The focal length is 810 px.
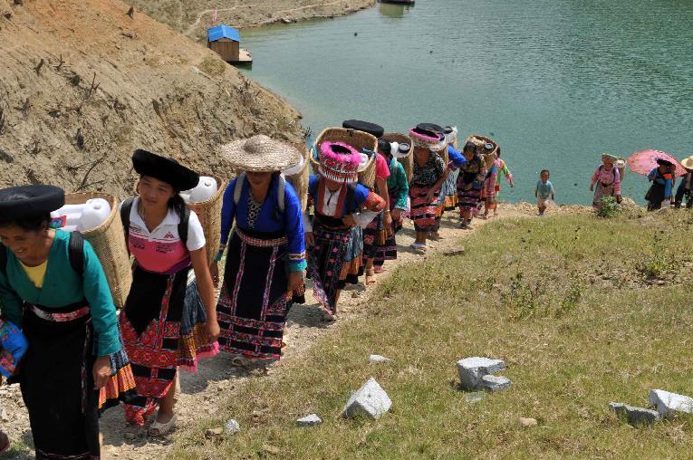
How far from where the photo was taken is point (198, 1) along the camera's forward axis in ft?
164

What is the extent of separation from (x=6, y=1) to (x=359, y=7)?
4085cm

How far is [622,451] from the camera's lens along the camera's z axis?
492cm

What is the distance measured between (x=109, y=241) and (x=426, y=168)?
7.24 metres

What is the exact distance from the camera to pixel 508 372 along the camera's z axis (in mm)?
6361

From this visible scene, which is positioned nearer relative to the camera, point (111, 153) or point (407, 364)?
point (407, 364)

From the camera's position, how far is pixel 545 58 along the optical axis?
1565 inches

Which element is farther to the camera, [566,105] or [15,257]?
[566,105]

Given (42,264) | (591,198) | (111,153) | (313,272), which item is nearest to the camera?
(42,264)

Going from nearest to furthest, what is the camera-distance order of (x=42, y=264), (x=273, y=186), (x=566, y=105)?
(x=42, y=264)
(x=273, y=186)
(x=566, y=105)

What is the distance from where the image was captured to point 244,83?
23.0m

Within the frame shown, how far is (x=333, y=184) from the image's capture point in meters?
7.90

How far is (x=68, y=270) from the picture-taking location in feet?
14.8

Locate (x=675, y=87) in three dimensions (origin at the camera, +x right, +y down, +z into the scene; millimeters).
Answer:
(13823, -6003, 34235)

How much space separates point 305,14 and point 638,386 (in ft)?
164

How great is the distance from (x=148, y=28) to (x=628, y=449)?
756 inches

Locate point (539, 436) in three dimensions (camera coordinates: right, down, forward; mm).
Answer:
(1229, 1319, 5198)

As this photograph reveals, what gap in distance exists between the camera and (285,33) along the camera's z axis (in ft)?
159

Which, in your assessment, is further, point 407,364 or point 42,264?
point 407,364

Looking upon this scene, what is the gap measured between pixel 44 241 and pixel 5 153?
12614 mm

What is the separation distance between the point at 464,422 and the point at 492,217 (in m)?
11.9

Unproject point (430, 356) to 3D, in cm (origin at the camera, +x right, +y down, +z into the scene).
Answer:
(71, 107, 686)

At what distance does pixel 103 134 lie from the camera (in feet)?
59.0
